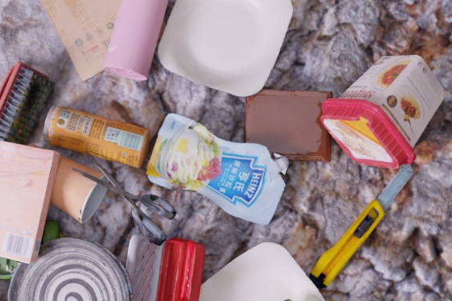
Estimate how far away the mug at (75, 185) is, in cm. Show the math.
Edges: (54, 180), (102, 201)
Actual size across the line of sight ≈ 7.5 cm
Size in the image = sqrt((102 - 54)^2 + (201 - 180)^2) = 52 px
Focal length ≈ 730 px
Depth = focal length * actual size / size in the image = 730 * 7.5 / 52 = 105.3 cm
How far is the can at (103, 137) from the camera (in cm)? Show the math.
Edges: (44, 123), (147, 149)
Actual size across the line of sight ≈ 15.1 cm
Size in the image = sqrt((147 - 44)^2 + (149 - 123)^2) = 106 px
Depth = focal length * actual size / size in the image = 730 * 15.1 / 106 = 104.0 cm
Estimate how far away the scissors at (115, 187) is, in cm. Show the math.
Edges: (75, 168), (159, 245)
Actual size across the line of sight ≈ 15.6 cm
Size in the image = sqrt((159 - 75)^2 + (245 - 168)^2) = 114 px
Depth = focal length * actual size / size in the image = 730 * 15.6 / 114 = 99.9 cm
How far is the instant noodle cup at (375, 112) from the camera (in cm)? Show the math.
Edges: (341, 149), (435, 77)
Actual size across the line of sight ≈ 15.7 cm
Size in the image = sqrt((435 - 341)^2 + (149 - 77)^2) = 118 px
Depth = focal length * actual size / size in the image = 730 * 15.7 / 118 = 97.1 cm
